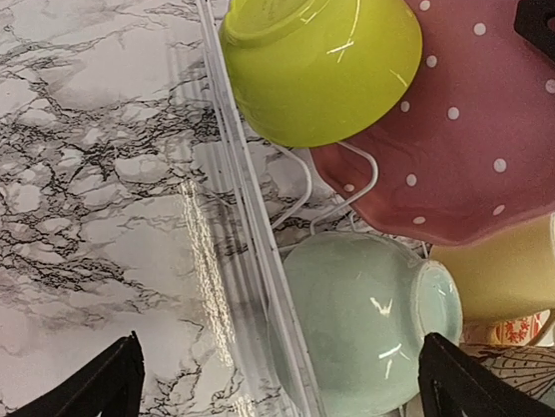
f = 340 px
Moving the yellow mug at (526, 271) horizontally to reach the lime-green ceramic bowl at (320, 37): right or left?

Left

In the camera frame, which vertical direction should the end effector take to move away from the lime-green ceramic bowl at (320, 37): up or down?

Down

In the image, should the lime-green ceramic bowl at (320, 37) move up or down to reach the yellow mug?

Down

